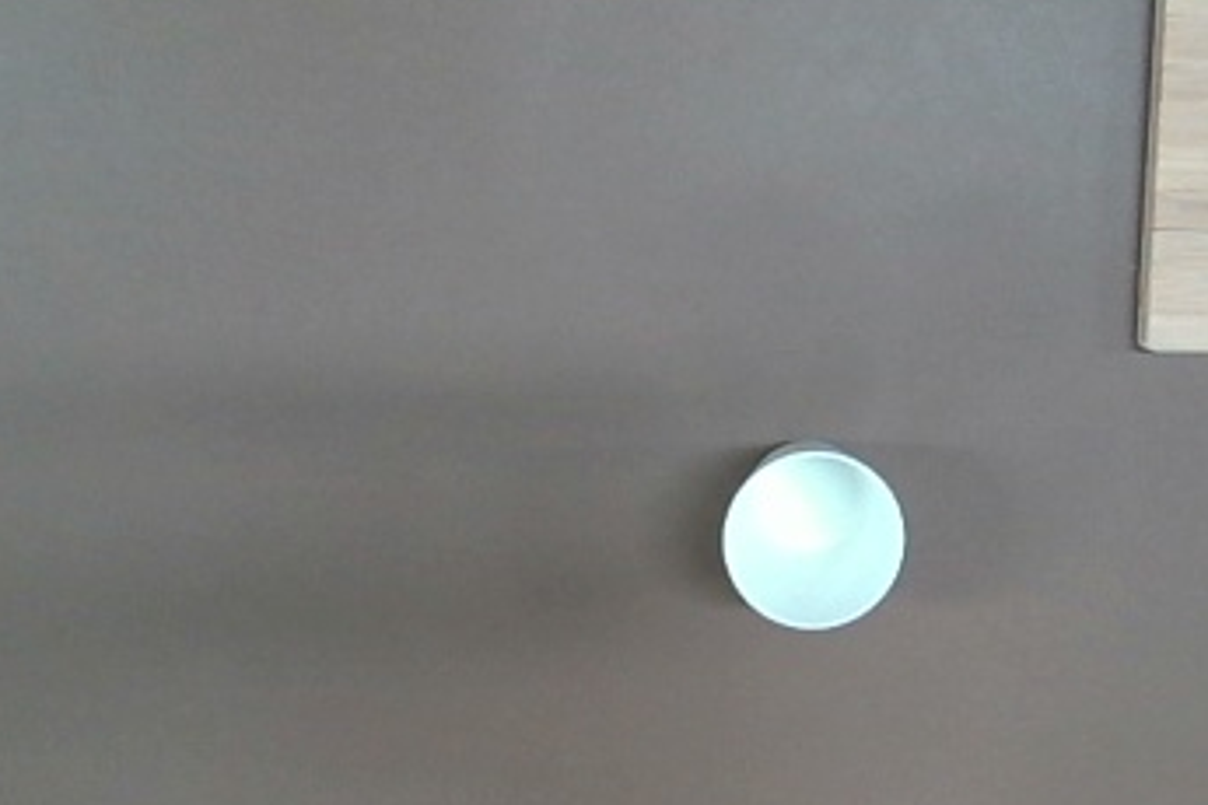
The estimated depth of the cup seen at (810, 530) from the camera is 606 millimeters.
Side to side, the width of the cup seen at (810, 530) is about 80 millimeters.
